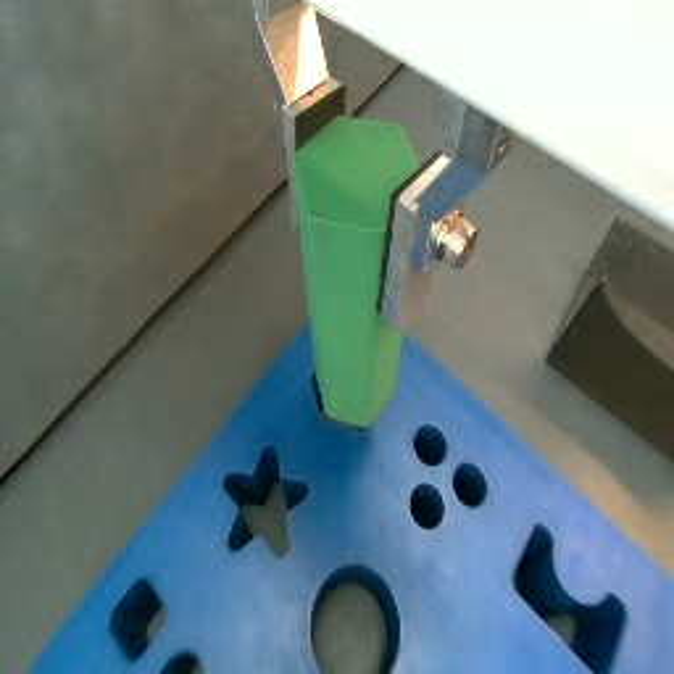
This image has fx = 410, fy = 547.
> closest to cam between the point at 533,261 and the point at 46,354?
The point at 46,354.
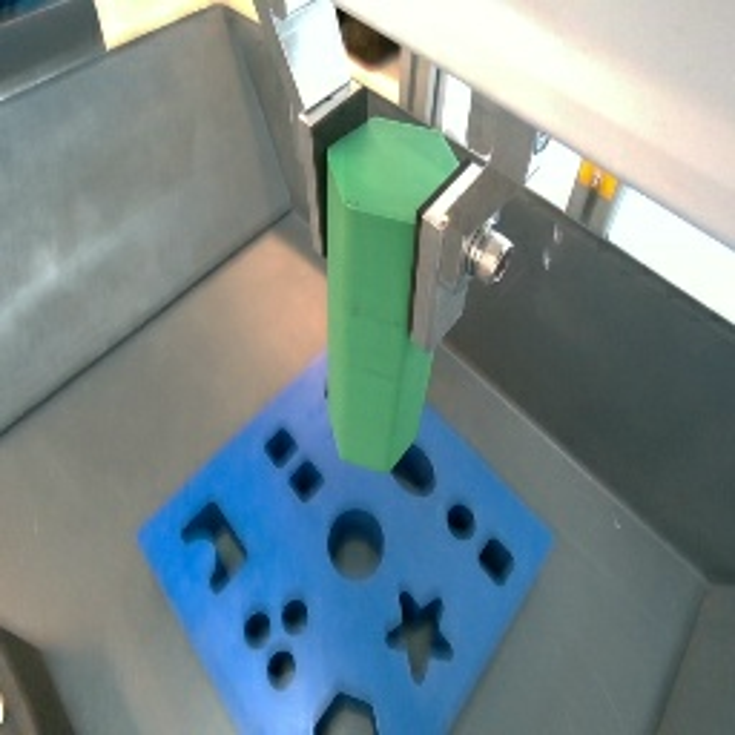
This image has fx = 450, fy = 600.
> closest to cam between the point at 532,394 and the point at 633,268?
The point at 633,268.
